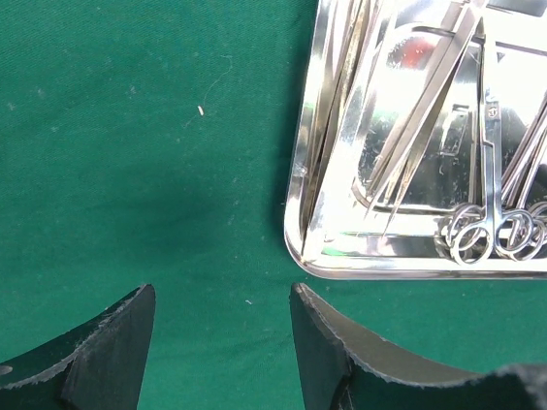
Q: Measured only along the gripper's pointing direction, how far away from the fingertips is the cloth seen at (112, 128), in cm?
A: 6.1 cm
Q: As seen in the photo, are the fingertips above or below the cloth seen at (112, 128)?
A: below
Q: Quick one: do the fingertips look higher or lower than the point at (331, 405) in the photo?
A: higher
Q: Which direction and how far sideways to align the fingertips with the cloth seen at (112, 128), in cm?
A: left: 4.9 cm
